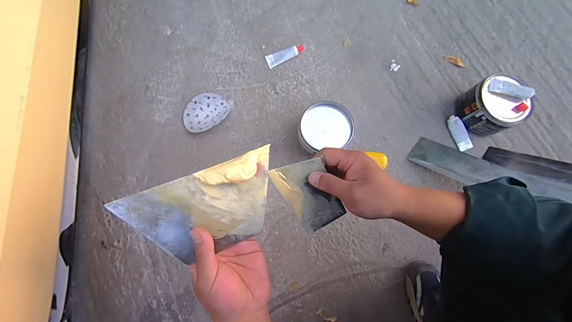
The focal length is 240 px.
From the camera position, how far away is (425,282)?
619mm

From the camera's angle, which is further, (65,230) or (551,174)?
(551,174)

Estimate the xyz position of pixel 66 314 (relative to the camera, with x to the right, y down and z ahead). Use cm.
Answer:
(-32.7, 22.9, 36.6)

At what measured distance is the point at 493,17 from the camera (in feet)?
2.784

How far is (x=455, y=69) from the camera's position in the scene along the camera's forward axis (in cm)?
80.6

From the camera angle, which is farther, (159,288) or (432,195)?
(159,288)

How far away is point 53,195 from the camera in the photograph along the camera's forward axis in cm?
36.7

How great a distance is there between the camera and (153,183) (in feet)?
2.364

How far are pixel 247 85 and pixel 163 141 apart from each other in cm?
31.5

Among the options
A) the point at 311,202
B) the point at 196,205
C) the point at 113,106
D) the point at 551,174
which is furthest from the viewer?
the point at 113,106

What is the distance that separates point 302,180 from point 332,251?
0.423 metres

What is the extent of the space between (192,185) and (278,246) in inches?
18.29

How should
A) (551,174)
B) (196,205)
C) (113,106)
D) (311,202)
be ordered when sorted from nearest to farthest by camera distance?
(196,205), (311,202), (551,174), (113,106)

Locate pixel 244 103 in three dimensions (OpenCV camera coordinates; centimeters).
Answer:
(-13.1, -18.2, 78.1)

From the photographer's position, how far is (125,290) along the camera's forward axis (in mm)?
660

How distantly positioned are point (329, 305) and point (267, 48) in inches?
31.54

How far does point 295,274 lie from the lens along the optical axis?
0.666 metres

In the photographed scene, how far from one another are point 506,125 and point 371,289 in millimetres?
579

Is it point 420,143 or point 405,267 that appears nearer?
point 405,267

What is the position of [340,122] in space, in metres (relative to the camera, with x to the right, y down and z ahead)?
(0.151, -0.108, 0.681)

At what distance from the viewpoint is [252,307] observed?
0.955 ft

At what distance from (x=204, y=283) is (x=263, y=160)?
154 mm

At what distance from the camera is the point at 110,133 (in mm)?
761
